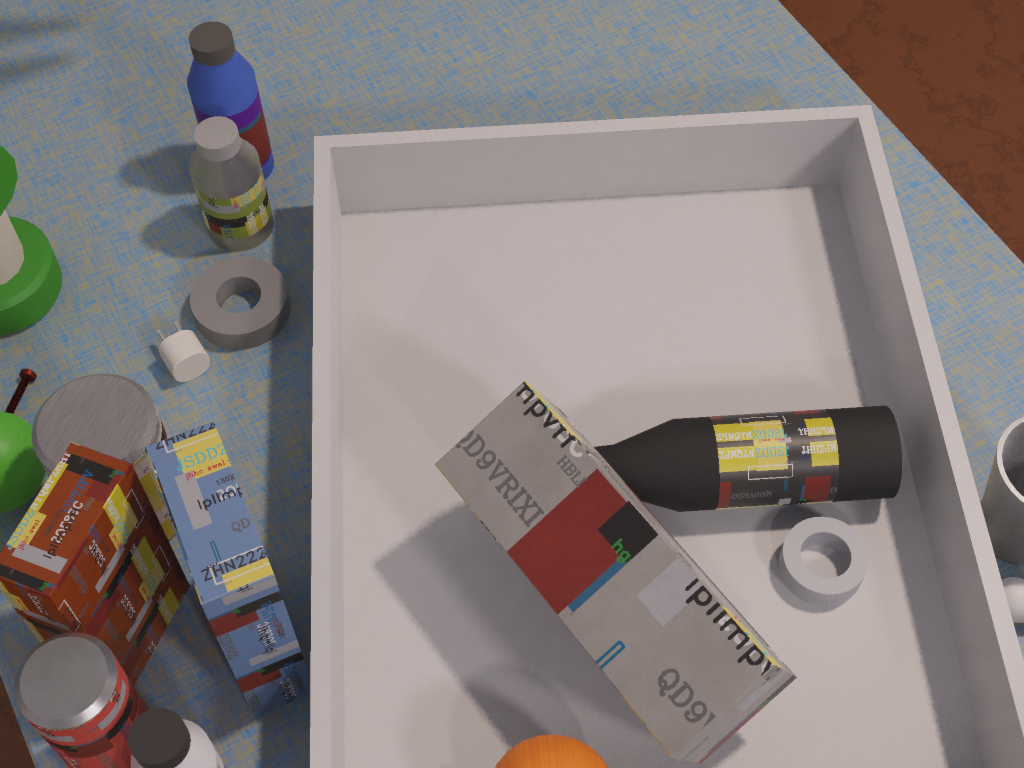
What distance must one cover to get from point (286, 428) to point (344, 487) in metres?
0.064

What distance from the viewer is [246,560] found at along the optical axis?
2.402 feet

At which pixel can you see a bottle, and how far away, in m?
(763, 459), 0.889 m

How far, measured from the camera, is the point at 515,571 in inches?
35.88

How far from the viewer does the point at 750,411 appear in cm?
97.4

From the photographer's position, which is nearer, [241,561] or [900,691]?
[241,561]

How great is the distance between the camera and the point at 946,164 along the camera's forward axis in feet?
7.568

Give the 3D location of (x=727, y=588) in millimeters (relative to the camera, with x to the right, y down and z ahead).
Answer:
(137, 130, 904)

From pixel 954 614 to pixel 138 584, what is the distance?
49.4 centimetres

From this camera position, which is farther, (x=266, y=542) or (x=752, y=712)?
(x=266, y=542)

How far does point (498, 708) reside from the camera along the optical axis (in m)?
0.863

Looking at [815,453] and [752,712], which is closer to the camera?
[752,712]

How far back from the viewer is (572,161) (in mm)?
1039

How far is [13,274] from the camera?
3.276 ft

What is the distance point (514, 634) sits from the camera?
0.889 metres

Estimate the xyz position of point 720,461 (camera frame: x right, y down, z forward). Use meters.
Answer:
(0.130, 0.048, 0.888)

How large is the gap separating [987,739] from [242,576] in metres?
0.443

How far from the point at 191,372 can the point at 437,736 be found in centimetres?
31.2
